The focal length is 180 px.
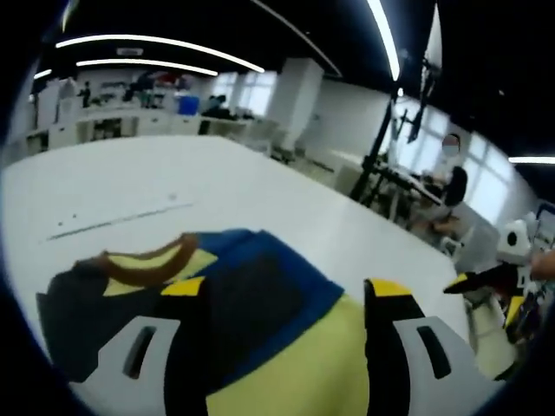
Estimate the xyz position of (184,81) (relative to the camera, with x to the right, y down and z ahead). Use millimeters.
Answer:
(-2806, -3399, 3699)

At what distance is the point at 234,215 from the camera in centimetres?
30.6

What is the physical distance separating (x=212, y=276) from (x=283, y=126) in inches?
162.07

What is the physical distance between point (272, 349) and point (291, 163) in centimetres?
390.3

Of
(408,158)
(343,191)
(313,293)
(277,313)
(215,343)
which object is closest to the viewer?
(215,343)

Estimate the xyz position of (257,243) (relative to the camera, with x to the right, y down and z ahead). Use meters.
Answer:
(-0.038, 0.054, 0.239)

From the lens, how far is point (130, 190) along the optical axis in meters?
0.258

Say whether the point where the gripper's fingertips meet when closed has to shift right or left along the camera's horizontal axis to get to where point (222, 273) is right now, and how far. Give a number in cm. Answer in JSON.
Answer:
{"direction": "left", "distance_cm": 6.6}

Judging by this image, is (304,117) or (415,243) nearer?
(415,243)

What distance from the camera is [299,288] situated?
19.2 centimetres

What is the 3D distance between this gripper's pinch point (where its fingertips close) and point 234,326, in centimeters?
7.4

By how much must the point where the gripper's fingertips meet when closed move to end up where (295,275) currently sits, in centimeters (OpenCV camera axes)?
(1.4, 3.4, 8.2)

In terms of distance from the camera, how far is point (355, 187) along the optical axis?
810 mm

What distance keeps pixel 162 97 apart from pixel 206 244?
569.0 cm

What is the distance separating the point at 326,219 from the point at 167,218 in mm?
312

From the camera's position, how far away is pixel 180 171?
0.400 meters

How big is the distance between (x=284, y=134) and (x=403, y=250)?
12.280 ft

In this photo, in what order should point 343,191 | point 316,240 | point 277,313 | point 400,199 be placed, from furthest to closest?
point 343,191, point 400,199, point 316,240, point 277,313

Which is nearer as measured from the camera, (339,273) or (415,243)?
(339,273)

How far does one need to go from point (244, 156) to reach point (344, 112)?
419.6 cm

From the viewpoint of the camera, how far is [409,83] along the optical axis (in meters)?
2.750

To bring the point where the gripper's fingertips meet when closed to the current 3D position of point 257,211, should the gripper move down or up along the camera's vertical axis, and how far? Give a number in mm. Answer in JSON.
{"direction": "up", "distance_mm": 36}

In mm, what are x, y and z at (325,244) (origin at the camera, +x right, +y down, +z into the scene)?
(69, 71, 305)

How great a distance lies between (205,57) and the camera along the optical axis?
3723 mm

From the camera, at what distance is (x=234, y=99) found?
4868 mm

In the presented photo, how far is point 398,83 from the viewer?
1.857ft
